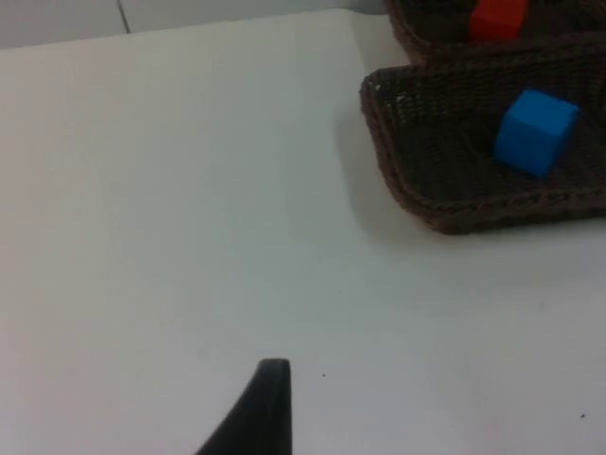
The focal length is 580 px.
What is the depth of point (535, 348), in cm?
43.7
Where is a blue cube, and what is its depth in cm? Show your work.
Position in the image: (535, 131)
Opposite edges: (518, 169), (549, 95)
Size in the image = sqrt((549 - 518)^2 + (169 - 95)^2) = 80 px
Physical size: about 6.9 cm
Depth = focal length * physical size / size in the image = 580 * 6.9 / 80 = 50.0 cm
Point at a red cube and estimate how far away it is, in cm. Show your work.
Position in the image: (499, 17)
Opposite edges: (470, 20), (524, 20)
Size in the image = 524 - 470 = 54 px
Physical size: about 5.3 cm
Depth = focal length * physical size / size in the image = 580 * 5.3 / 54 = 56.9 cm
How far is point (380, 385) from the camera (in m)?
0.421
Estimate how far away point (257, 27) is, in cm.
72.7
